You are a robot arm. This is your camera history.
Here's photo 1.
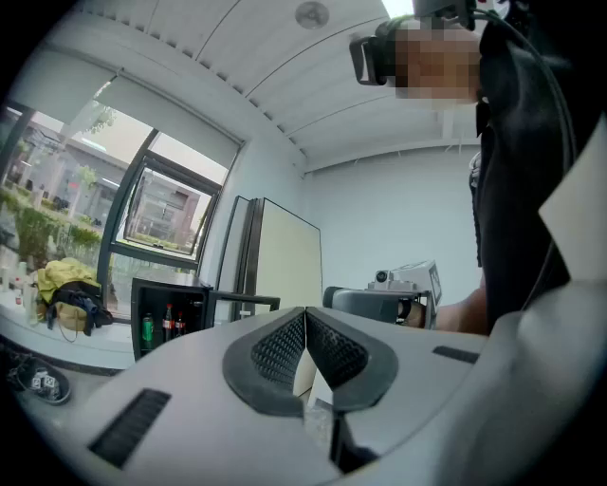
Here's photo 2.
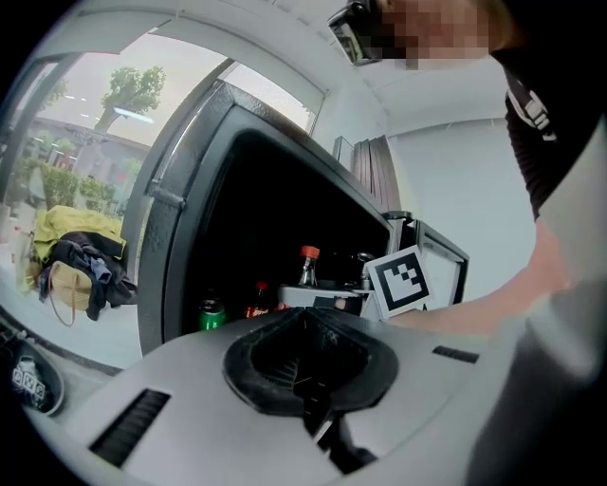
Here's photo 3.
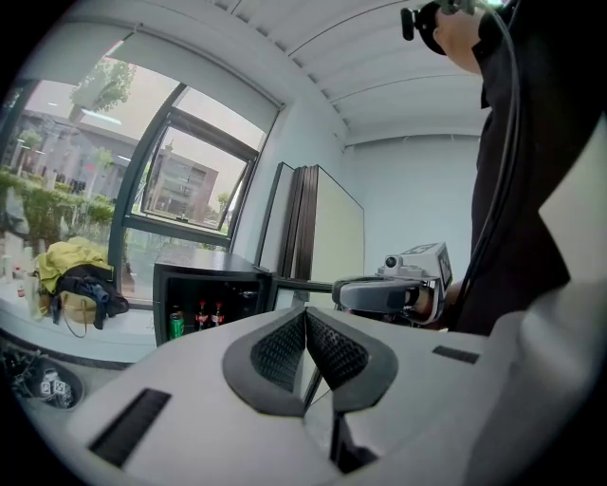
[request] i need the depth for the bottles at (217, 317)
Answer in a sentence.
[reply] The bottles at (217, 317) appear at a camera distance of 56cm.
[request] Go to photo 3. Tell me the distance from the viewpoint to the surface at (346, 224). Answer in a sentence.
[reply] The surface at (346, 224) has a depth from the camera of 120cm.
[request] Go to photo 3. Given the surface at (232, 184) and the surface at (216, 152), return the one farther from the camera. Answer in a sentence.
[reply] In terms of distance to the camera, between the surface at (232, 184) and the surface at (216, 152) the larger belongs to the surface at (232, 184).
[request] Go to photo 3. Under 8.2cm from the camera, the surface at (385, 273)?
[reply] No.
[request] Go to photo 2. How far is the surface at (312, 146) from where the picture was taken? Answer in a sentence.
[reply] From where the picture was taken, the surface at (312, 146) is about 14cm away.
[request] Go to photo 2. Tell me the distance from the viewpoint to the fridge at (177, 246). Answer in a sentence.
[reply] The fridge at (177, 246) has a depth from the camera of 7cm.
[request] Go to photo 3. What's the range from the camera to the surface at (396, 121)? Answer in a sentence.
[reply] The camera's distance to the surface at (396, 121) comes out to 126cm.
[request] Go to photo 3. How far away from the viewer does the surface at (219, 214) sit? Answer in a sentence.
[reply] The estimated depth of the surface at (219, 214) from the camera is 130cm.
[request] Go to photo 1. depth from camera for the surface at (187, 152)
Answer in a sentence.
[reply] In camera coordinates, the surface at (187, 152) has a depth of 110cm.
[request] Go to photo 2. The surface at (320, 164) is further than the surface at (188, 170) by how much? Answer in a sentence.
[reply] Relative to the camera, the surface at (320, 164) is deeper than the surface at (188, 170) by 7cm.
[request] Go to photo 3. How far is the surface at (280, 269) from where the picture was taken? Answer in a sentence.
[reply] The camera sees the surface at (280, 269) at a depth of 100cm.
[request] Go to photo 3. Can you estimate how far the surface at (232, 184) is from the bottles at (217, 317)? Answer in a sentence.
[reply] distance from the bottles at (217, 317) to the surface at (232, 184) is roughly 119cm
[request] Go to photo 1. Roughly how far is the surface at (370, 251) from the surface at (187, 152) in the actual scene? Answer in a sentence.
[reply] The real-world distance between the surface at (370, 251) and the surface at (187, 152) is approximately 218cm.
